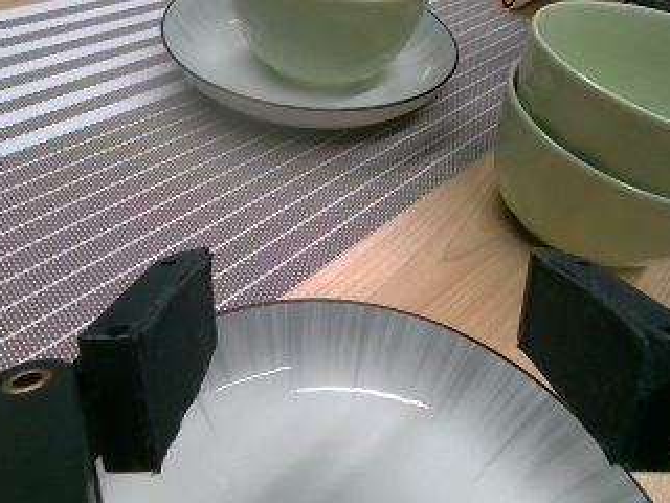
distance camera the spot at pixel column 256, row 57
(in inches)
It's roughly 12.5 in from the lens.
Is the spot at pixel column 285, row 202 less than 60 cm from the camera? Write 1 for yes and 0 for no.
1
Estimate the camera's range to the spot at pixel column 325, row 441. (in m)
It's about 0.161 m away.
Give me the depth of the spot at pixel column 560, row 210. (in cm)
It's roughly 21.7 cm from the lens.
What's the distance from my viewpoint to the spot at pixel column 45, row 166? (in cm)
Somewhere near 22.2 cm.
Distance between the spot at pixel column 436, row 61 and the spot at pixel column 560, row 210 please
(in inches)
Somewhere around 6.0 in.
